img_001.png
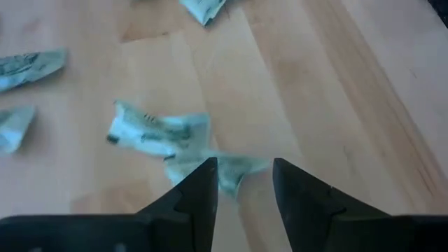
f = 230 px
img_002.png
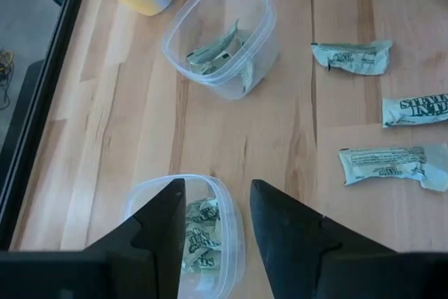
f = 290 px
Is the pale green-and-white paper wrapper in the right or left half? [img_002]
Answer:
right
